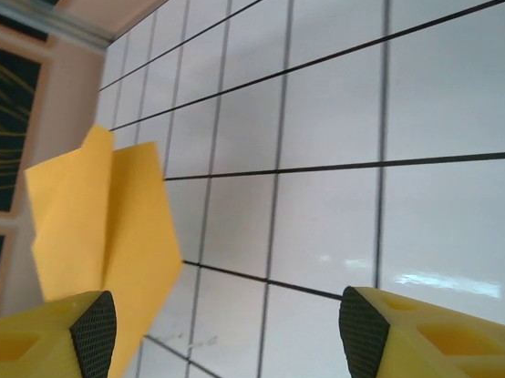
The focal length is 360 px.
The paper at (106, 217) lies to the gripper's left.
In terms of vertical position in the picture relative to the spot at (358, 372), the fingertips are further up.
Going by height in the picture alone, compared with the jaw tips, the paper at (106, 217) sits higher.
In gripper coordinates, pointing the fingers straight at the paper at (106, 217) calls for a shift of 7.8 cm left and 6.0 cm down.
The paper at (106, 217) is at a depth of 23.9 cm.
